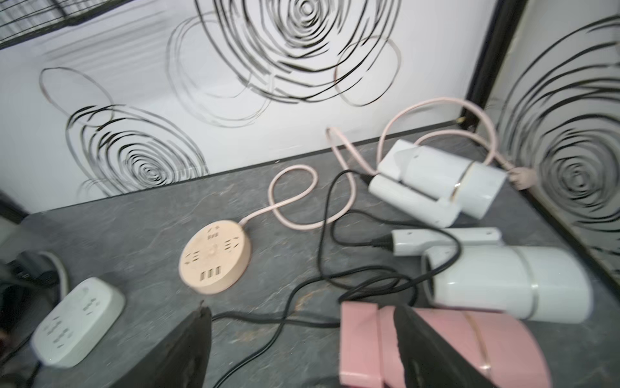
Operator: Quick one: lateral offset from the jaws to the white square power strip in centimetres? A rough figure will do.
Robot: 34 centimetres to the left
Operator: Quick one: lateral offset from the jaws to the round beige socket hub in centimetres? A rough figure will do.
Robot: 14 centimetres to the left
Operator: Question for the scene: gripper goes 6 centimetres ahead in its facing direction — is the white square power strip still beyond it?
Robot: Yes
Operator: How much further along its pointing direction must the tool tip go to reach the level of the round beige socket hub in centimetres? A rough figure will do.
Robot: 19 centimetres
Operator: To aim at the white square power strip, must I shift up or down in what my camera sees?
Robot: Down
